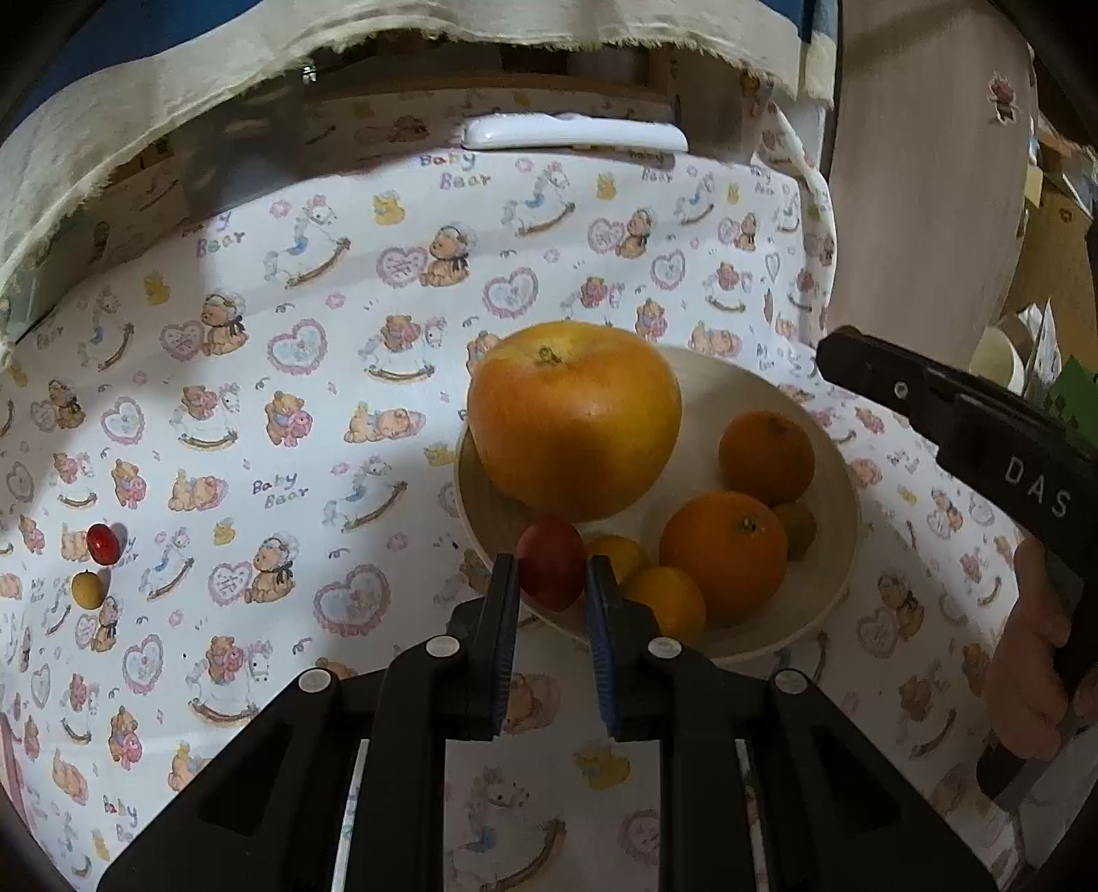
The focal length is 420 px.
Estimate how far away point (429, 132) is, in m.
0.229
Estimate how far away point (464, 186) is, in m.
0.188
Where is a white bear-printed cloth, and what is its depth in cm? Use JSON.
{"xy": [253, 394], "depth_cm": 20.3}
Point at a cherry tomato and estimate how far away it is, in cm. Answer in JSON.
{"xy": [550, 552], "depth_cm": 12.4}
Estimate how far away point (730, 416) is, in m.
0.236
